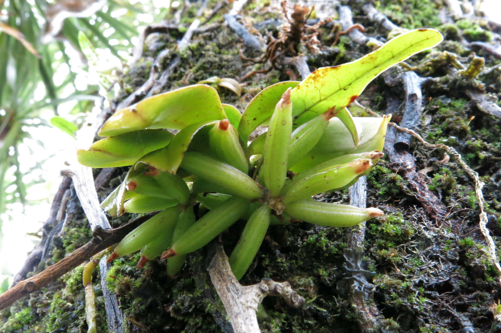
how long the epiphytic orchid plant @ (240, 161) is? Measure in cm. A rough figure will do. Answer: About 9 centimeters.
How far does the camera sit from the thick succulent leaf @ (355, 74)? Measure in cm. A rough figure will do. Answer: About 9 centimeters.
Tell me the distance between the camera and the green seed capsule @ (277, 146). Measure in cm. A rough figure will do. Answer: About 9 centimeters.
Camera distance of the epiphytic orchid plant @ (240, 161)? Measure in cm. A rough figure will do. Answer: About 10 centimeters.
